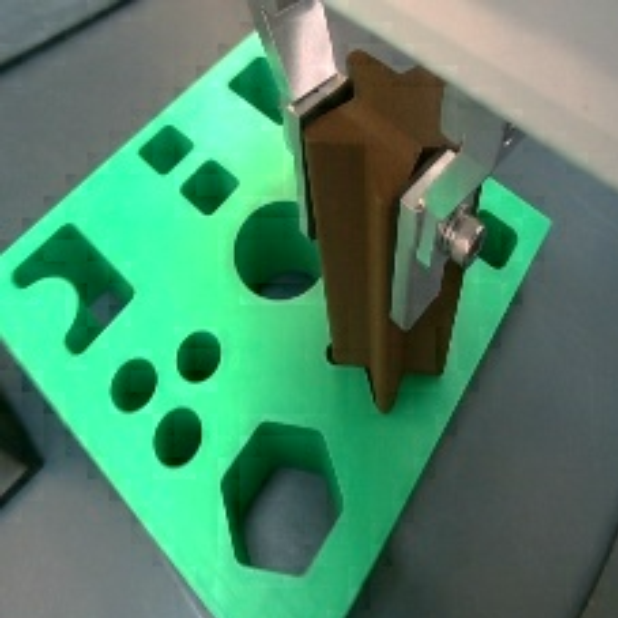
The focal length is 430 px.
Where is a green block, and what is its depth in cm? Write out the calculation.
Location: (137, 306)
Edge pixels: (34, 228), (427, 462)
Span in the image = √((427 - 34)² + (462 - 228)²) = 457 px
Real span ≈ 23.3 cm
Distance = focal length · real span / span in the image = 430 · 23.3 / 457 = 21.9 cm
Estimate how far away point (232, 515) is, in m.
0.195
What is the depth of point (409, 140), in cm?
12.3
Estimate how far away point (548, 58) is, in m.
0.065
